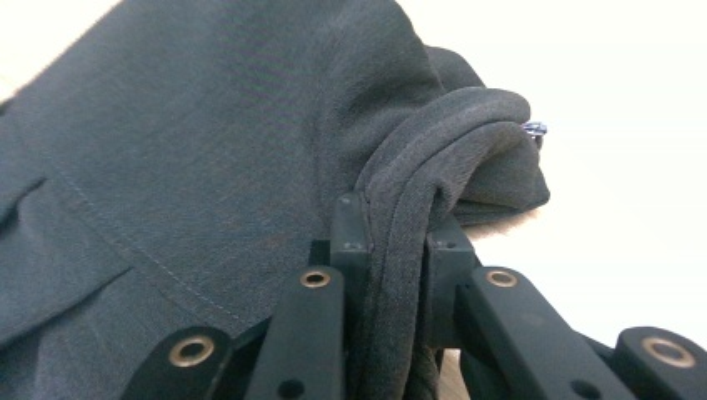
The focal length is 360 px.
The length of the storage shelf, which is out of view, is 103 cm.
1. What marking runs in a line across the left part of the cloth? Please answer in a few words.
A line of stitching
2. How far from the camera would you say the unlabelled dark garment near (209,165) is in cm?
14.2 centimetres
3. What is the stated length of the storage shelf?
The stated length of the storage shelf is 103 cm.
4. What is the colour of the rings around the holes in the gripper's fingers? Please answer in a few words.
Brass or bronze
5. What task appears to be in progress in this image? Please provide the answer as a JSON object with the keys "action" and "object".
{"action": "gripping", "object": "dark cloth item"}
